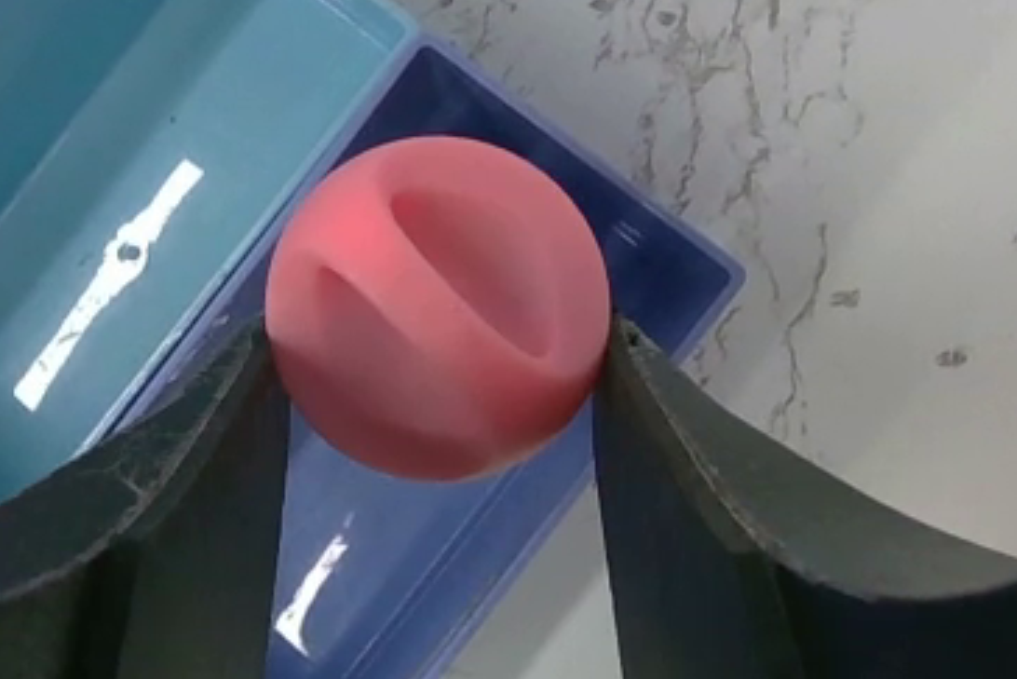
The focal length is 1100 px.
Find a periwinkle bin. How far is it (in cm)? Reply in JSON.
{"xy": [660, 269], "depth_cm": 22.4}
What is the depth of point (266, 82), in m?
0.274
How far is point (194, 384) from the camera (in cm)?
11.8
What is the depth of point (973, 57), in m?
0.263
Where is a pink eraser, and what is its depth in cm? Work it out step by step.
Position in the image: (440, 275)
Edge pixels: (266, 308), (610, 308)
Span in the image = 610 - 266 = 344 px
Real span ≈ 4.0 cm
Depth = focal length · real span / span in the image = 1100 · 4.0 / 344 = 12.8 cm
